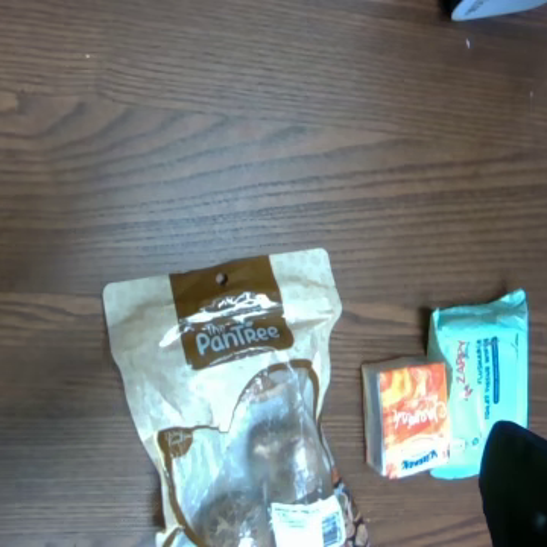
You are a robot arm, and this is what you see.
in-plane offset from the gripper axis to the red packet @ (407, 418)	Right 134 mm / down 163 mm.
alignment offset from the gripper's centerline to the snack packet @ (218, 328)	Right 5 mm / down 94 mm.
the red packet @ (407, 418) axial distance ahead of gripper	186 mm.
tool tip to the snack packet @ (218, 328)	214 mm.
